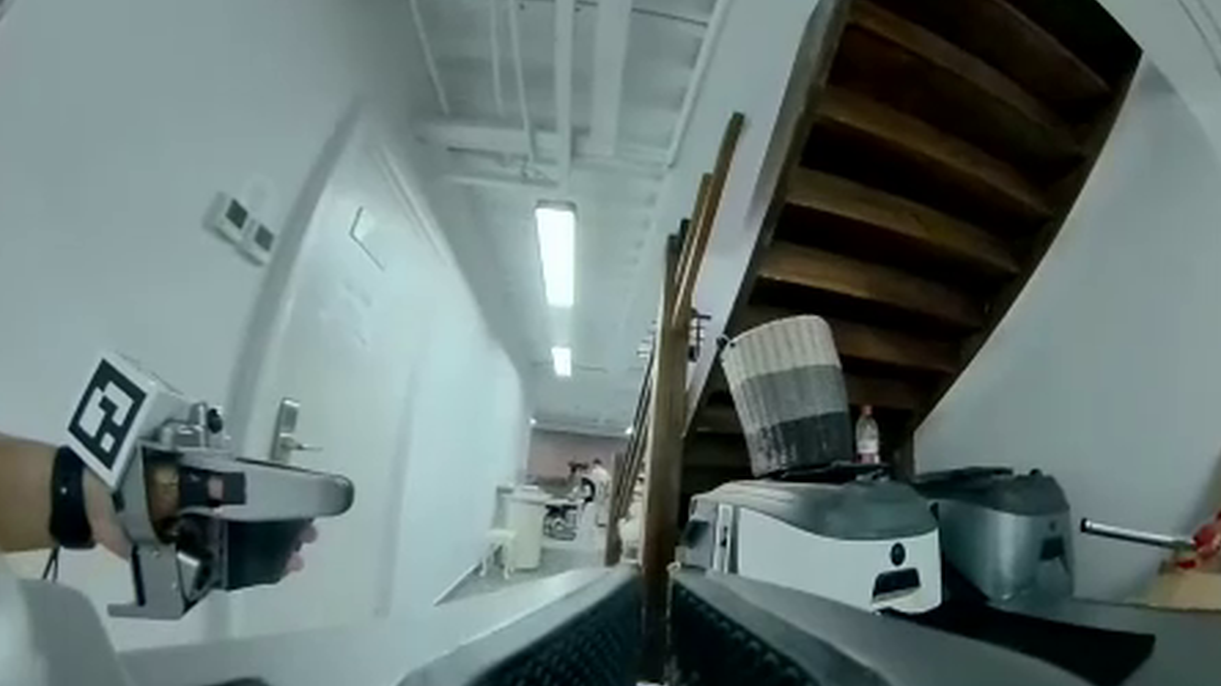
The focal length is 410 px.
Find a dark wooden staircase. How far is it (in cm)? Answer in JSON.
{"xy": [986, 58], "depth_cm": 98.1}
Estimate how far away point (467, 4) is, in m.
1.137
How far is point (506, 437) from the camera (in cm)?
392.4
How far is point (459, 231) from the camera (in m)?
2.179
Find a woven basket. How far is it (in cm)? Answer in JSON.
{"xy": [797, 393], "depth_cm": 111.6}
